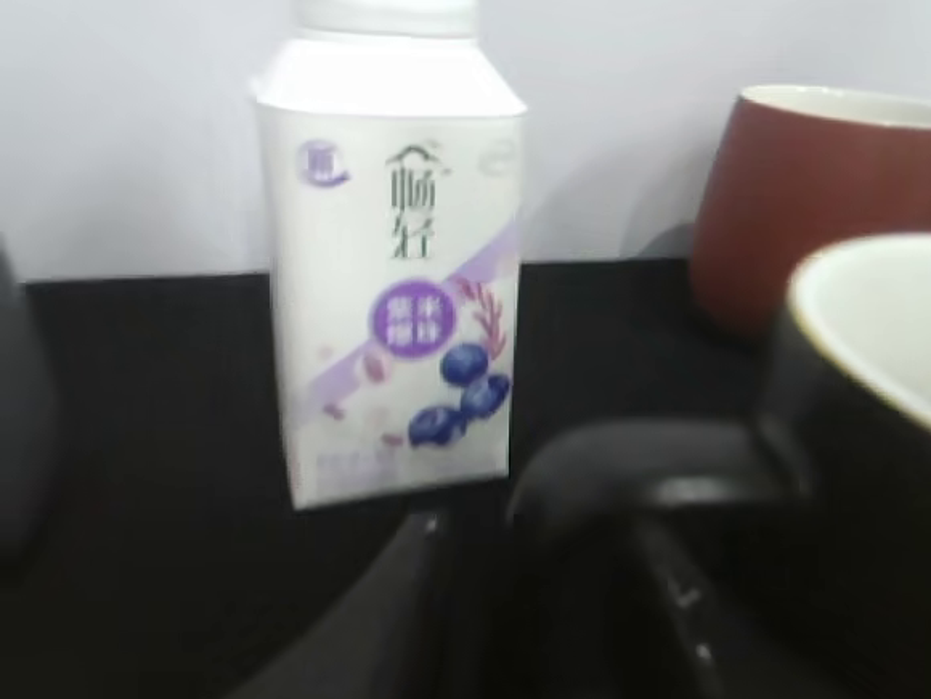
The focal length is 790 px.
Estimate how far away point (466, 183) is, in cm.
16.6
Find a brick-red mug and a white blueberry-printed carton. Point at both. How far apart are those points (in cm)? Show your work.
Brick-red mug: at (835, 193), depth ≈ 25.2 cm
White blueberry-printed carton: at (394, 259), depth ≈ 16.8 cm
Gap across the image ≈ 13.1 cm
Depth gap = 25.2 - 16.8 = 8.4 cm
Distance = √(gap across the image² + depth gap²) = √(13.1² + 8.4²) = 15.6 cm
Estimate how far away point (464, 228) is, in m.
0.170
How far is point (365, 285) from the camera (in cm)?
16.8
